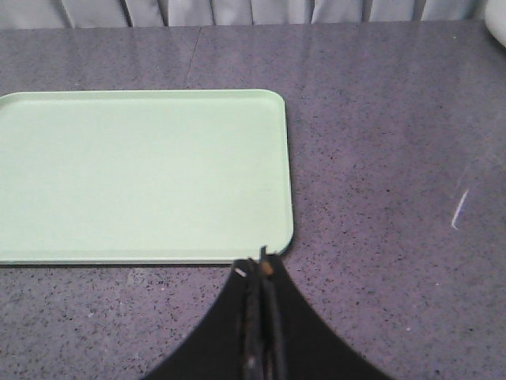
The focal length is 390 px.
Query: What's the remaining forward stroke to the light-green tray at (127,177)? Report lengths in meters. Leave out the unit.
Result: 0.279
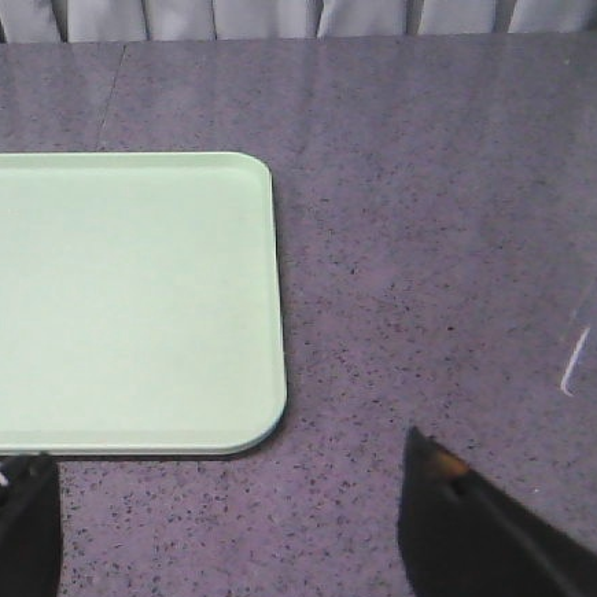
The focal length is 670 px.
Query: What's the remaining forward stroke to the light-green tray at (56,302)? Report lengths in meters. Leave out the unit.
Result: 0.280
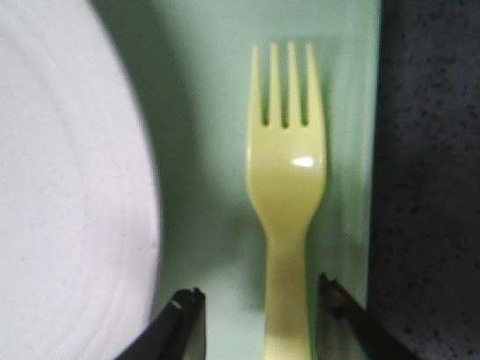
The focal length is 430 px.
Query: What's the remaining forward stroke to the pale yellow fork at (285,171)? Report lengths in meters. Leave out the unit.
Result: 0.033
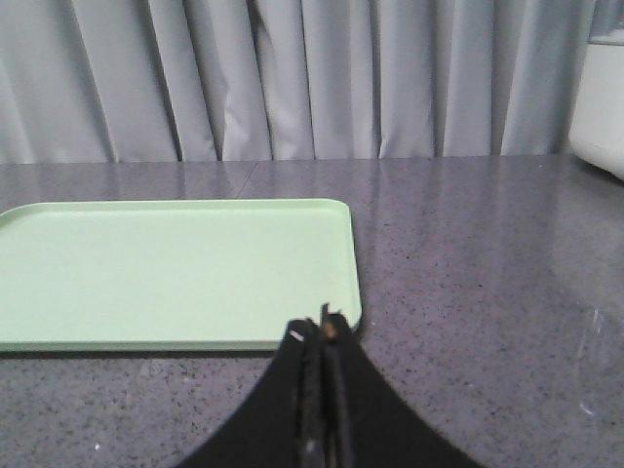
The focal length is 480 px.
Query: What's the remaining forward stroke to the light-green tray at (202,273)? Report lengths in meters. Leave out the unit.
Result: 0.263
